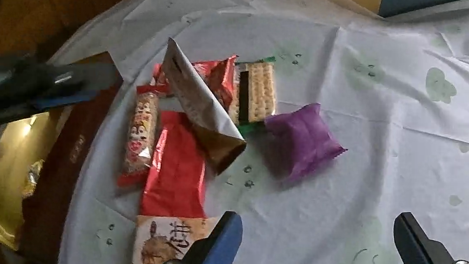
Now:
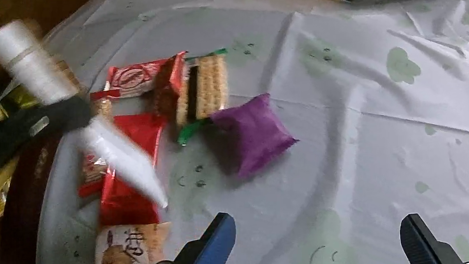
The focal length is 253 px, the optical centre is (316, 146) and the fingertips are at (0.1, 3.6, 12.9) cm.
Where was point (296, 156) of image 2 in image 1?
[343, 164]
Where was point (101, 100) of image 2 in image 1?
[148, 94]
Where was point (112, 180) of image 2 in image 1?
[157, 172]
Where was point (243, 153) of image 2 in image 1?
[295, 158]
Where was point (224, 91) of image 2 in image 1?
[275, 97]
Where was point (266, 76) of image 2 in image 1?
[315, 87]
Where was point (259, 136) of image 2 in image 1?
[311, 143]
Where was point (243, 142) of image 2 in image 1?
[296, 148]
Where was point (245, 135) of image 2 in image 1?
[297, 140]
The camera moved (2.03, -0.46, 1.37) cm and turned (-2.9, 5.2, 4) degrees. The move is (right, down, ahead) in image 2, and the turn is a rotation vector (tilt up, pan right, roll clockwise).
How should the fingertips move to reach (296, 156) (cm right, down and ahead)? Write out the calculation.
Same point in image 1: (343, 164)
Lens distortion: small
With the camera's turn undone = (343, 164) rotated by (2.9, -5.2, -4) degrees = (321, 150)
Disparity in x = 321 − 296 = 25 px
Pixels from centre = 321 − 316 = 5 px
Depth = (focal length × move right − pixels from centre × move ahead) ÷ disparity = (253 × 2.03 − 5 × 1.37) ÷ 25 = (513.59 − 6.85) ÷ 25 = 506.74 ÷ 25 = 20.3 cm
Right of the camera = (x − centre x) × depth ÷ focal length = (296 − 316) × 20.3 ÷ 253 = -1.6 cm
Down from the camera = (y − centre y) × depth ÷ focal length = (156 − 146) × 20.3 ÷ 253 = 0.8 cm
From the fingertips = (right, down, depth) − fingertips = (-1.6, 0.8, 20.3) − (0.1, 3.6, 12.9) = (-1.7, -2.8, 7.4) cm
Between the fingers? no
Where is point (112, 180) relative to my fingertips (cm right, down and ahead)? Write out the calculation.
Same point in image 1: (157, 172)
Lens distortion: too large to triangulate
Depth by eye ≈ 16.1 cm
Right of the camera ≈ -17.4 cm
Down from the camera ≈ 2.9 cm
From the fingertips = (right, down, depth) − fingertips = (-17.4, 2.9, 16.1) − (0.1, 3.6, 12.9) = (-17.5, -0.7, 3.2) cm
Between the fingers? no
